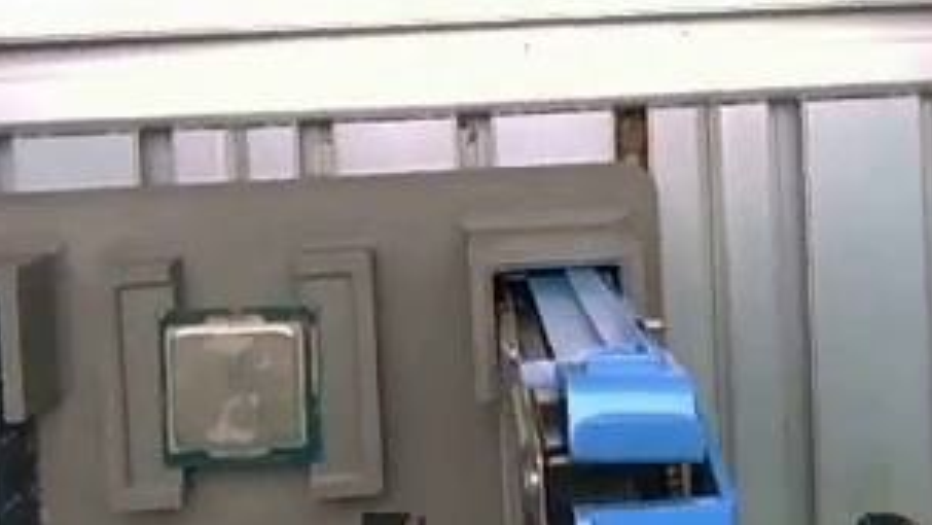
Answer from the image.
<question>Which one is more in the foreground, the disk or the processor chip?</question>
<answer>disk</answer>
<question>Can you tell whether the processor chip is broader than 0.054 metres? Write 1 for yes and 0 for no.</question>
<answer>0</answer>
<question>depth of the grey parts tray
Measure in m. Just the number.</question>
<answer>0.301</answer>
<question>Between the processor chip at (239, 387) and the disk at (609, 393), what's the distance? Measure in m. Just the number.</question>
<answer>0.160</answer>
